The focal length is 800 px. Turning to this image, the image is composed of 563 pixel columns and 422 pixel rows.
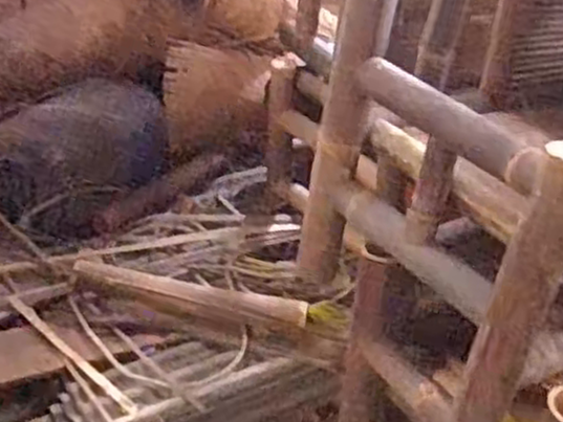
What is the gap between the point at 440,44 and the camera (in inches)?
57.26

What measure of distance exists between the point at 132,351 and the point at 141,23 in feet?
3.178

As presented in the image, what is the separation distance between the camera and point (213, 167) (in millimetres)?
2422

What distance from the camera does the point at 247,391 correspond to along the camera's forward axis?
1.662 metres

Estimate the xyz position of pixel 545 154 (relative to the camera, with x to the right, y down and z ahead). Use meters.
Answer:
(0.360, -0.077, 1.072)

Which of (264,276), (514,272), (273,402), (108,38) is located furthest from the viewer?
(108,38)

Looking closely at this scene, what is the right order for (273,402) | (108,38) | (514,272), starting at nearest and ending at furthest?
1. (514,272)
2. (273,402)
3. (108,38)

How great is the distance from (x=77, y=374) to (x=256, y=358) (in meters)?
0.374

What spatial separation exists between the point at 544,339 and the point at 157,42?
4.637 ft

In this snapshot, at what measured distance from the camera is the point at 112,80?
2.236 metres

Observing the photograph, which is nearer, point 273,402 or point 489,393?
point 489,393

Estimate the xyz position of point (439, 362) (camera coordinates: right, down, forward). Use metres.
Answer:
(0.306, 0.292, 1.541)

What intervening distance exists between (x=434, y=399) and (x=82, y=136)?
1.292m

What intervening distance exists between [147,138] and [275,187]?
41.3 centimetres

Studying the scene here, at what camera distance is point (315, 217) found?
150.1 cm

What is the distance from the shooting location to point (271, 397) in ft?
5.538

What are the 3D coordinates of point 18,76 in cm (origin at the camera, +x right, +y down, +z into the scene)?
(-71.1, -36.5, 217.6)

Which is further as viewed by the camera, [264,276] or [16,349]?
[264,276]

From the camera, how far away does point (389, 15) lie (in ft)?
4.261

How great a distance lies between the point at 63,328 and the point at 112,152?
0.648 metres

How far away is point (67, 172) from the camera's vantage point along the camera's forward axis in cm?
219.4

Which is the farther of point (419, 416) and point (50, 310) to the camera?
point (50, 310)

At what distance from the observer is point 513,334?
1199mm
